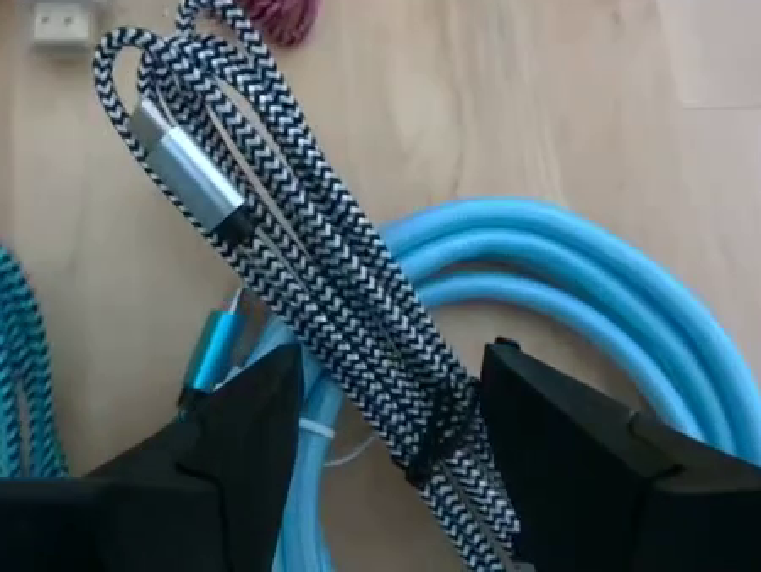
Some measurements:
In the real world, the longest dimension of the silver USB plug is about 2.6 centimetres.
Looking at the silver USB plug and the light blue coil, what sits nearer the lens is the silver USB plug.
